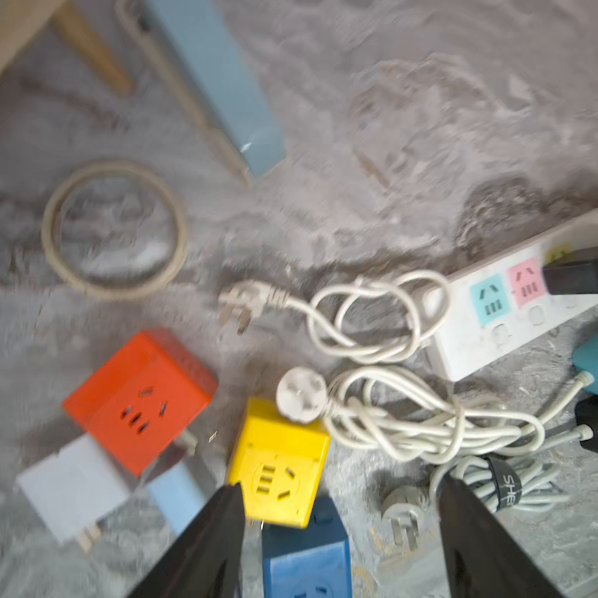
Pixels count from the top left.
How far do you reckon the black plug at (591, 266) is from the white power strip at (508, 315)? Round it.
7cm
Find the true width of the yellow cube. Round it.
6cm
